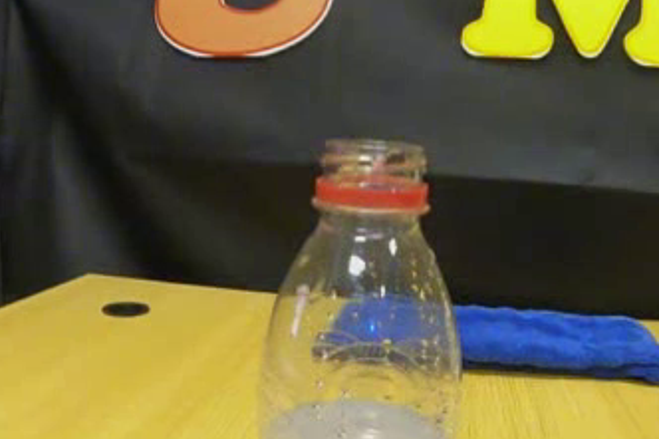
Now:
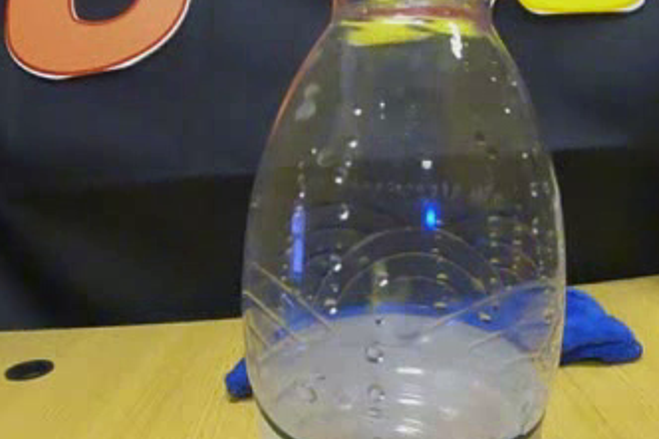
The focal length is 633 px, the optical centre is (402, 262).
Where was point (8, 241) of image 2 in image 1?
[124, 194]
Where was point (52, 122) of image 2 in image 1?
[185, 93]
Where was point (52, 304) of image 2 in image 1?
[154, 257]
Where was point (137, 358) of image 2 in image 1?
[227, 316]
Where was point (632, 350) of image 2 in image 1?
out of view
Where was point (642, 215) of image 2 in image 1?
out of view
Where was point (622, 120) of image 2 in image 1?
out of view
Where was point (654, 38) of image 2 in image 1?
out of view
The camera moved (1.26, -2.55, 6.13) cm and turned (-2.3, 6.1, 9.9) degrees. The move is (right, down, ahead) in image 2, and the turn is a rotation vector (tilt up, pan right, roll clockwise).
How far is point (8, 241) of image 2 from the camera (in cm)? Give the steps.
In image 1: (124, 194)
Lens distortion: too large to triangulate
Depth by eye ≈ 67.3 cm
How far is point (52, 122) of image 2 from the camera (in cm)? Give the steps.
In image 1: (185, 93)
Lens distortion: too large to triangulate
Depth by eye ≈ 64.6 cm
